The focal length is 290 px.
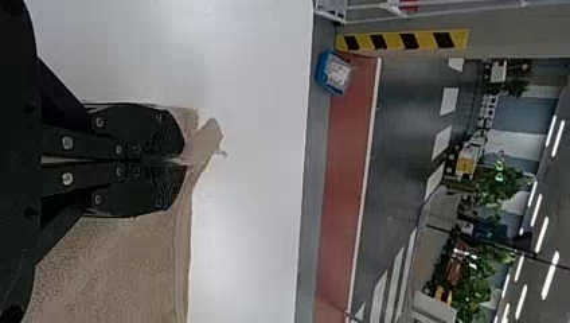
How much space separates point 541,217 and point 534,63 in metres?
5.86

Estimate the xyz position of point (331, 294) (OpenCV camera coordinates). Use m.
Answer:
(0.471, 1.363, 2.955)

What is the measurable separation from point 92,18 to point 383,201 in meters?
3.88

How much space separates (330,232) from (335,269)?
21.36 inches

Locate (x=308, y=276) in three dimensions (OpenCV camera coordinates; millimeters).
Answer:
(198, 987, 2467)

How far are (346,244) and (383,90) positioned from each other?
164.4 cm

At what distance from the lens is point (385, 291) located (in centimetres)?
479.4

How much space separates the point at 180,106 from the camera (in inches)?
10.54

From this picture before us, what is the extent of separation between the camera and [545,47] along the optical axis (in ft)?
5.31

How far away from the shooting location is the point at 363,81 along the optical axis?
8.486 ft

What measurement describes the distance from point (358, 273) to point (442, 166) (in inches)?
208.32

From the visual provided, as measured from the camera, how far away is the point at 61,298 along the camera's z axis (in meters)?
0.21

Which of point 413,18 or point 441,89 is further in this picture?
point 441,89

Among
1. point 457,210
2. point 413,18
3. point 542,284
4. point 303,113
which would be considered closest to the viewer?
point 303,113

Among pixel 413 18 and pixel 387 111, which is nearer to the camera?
pixel 413 18

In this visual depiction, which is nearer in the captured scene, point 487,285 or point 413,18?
point 413,18

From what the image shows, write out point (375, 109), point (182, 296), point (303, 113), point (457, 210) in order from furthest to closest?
point (457, 210), point (375, 109), point (303, 113), point (182, 296)

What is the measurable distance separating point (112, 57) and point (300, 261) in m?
2.28

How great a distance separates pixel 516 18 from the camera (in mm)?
1453

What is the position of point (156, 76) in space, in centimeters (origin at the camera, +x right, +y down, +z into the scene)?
(-10.8, -7.1, 24.4)

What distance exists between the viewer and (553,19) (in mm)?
1377

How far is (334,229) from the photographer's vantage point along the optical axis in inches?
105.62

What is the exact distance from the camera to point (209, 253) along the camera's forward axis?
1.097ft
